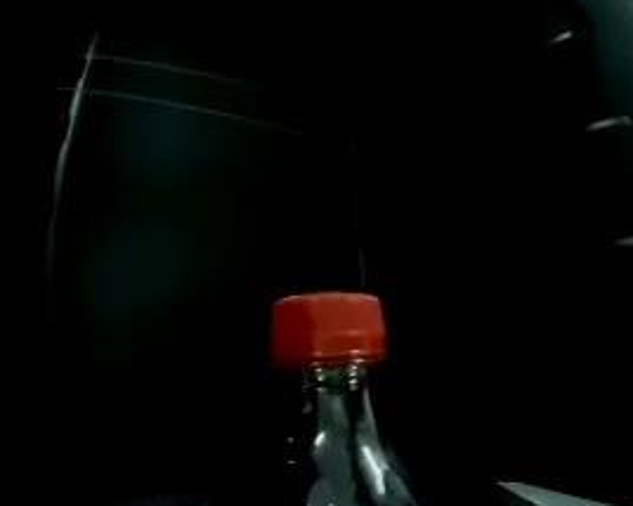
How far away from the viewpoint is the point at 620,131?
15.6cm

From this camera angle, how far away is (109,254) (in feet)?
0.868

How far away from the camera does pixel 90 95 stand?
0.938 ft

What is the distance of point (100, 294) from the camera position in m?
0.254

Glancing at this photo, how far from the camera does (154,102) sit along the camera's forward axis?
31.0cm

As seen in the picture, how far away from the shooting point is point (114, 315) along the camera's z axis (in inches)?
9.98

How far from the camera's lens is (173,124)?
31.4 cm

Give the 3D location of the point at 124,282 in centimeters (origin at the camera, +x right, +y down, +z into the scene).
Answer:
(-15.0, 2.0, 26.4)

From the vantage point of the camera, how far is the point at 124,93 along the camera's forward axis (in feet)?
0.983

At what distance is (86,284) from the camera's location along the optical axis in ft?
0.823
